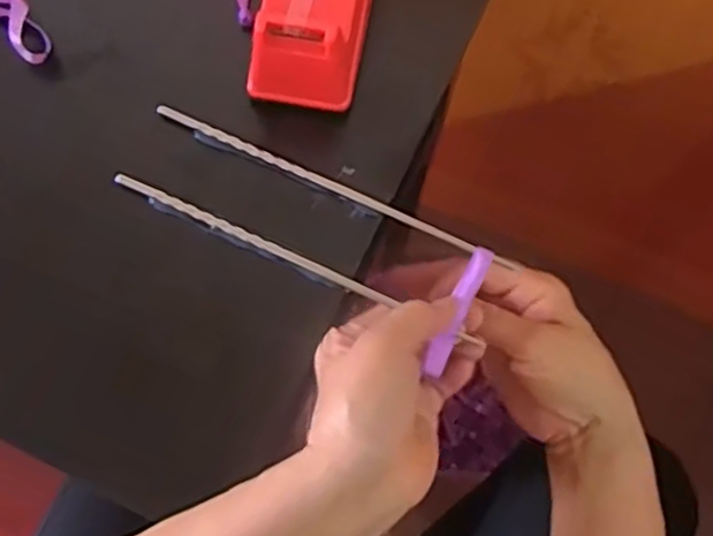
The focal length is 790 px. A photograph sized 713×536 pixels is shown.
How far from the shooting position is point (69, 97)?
0.473 meters

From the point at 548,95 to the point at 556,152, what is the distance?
7.9 centimetres

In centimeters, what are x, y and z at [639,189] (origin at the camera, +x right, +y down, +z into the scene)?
(32.5, -9.2, 93.0)

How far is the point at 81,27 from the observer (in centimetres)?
48.7

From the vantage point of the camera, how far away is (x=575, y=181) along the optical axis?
93.8 centimetres

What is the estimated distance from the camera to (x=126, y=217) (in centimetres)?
44.1

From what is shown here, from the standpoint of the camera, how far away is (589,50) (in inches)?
30.64

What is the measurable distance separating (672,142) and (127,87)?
0.621 metres

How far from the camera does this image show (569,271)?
1.044m

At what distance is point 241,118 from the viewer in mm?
466

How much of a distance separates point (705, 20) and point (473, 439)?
23.94 inches

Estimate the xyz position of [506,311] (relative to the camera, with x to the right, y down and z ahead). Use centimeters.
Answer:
(8.2, 2.4, 44.5)

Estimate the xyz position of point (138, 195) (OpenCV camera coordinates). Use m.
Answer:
(-0.126, -0.042, 0.444)

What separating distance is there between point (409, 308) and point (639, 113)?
0.548 m

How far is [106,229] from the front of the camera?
1.448 feet

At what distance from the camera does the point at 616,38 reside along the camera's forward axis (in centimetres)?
75.2
